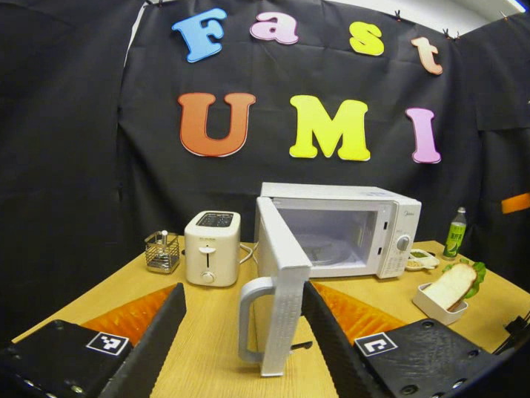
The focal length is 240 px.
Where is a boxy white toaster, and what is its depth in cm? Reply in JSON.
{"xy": [212, 231], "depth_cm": 47.2}
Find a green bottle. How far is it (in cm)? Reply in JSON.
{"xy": [449, 247], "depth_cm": 53.9}
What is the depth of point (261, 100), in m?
0.872
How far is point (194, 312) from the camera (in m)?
0.381
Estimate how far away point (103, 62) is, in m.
0.663
